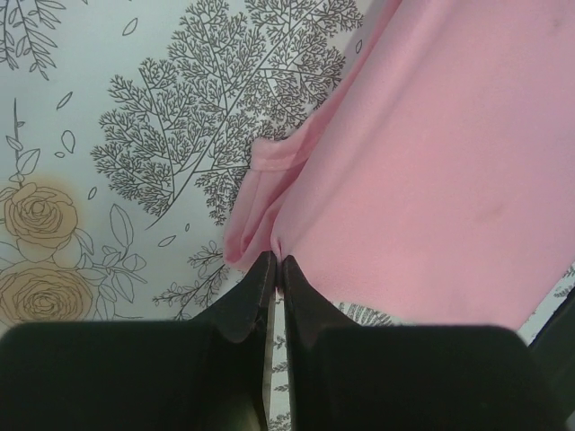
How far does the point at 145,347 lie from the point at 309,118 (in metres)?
0.142

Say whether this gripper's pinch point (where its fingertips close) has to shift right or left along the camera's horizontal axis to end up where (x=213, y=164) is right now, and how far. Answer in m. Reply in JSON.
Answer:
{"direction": "left", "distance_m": 0.028}

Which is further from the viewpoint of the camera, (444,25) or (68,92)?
(444,25)

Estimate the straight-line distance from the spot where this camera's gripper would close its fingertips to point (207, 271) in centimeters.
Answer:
4.4

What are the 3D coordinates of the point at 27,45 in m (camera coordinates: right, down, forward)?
(-0.088, -0.061, 0.122)

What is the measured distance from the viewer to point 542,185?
0.698 feet

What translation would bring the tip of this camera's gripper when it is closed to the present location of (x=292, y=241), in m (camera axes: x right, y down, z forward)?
(0.007, -0.008, 0.015)

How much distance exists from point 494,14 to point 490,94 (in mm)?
36

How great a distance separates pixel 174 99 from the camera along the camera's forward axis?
0.142m

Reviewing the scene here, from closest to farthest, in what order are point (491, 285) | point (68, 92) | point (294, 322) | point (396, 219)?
point (294, 322), point (68, 92), point (396, 219), point (491, 285)

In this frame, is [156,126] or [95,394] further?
[156,126]

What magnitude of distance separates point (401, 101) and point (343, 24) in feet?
0.140

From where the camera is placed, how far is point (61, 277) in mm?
155

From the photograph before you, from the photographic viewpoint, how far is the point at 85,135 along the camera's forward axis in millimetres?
137

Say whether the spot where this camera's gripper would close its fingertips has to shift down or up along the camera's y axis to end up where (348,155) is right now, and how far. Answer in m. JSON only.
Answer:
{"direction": "up", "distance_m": 0.047}

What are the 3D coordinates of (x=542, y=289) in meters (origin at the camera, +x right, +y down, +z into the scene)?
(0.189, 0.051, 0.251)

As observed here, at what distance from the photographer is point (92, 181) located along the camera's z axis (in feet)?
0.472

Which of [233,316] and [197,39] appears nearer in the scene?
[233,316]

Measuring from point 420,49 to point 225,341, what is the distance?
160mm

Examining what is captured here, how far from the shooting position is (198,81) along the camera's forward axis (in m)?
0.142

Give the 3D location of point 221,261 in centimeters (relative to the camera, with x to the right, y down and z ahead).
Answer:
(-2.9, 2.1, 17.5)

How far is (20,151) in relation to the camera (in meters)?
0.132

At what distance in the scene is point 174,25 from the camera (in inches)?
5.20

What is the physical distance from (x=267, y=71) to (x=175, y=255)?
0.093m

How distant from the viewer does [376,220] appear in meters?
0.186

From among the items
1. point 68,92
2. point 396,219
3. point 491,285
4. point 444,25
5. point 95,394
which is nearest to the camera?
point 95,394

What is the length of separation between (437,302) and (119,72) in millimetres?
217
